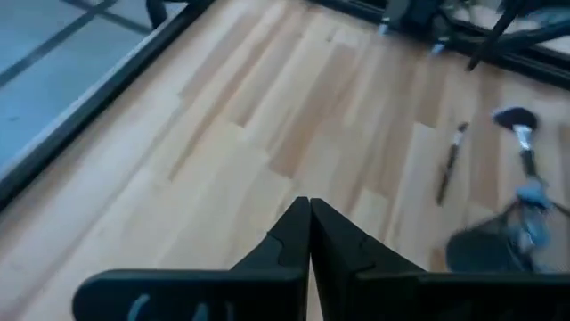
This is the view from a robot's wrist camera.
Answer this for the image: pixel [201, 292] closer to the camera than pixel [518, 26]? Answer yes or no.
Yes

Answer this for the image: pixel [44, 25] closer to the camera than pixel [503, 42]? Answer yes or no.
No

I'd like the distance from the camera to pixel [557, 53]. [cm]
About 53.4 centimeters.

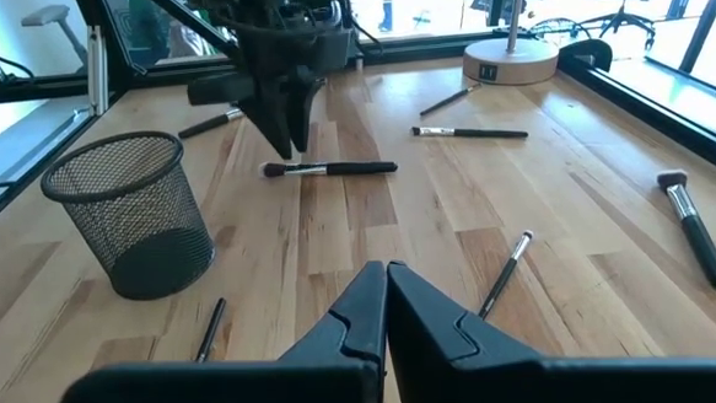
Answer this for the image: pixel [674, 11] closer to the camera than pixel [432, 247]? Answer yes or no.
No

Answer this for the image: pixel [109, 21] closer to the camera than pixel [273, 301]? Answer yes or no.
No

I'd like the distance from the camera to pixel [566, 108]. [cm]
About 51.6 centimeters.

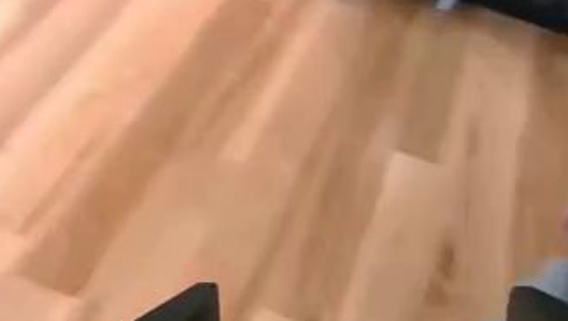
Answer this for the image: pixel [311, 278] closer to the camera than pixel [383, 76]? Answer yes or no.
Yes

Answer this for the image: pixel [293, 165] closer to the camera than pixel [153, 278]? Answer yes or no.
No

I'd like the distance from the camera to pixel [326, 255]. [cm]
About 32.8 centimeters.

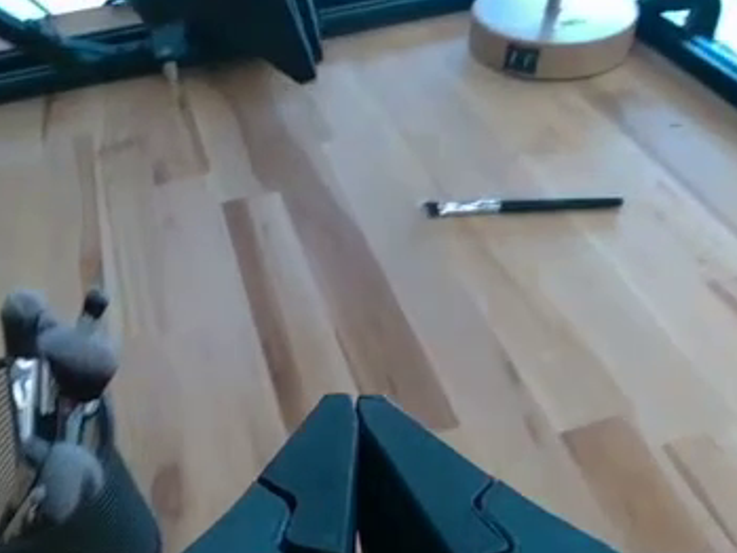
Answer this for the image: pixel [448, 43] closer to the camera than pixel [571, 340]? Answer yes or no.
No

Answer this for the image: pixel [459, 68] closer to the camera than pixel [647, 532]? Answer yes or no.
No

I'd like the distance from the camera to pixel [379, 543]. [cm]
About 8.6 centimeters.

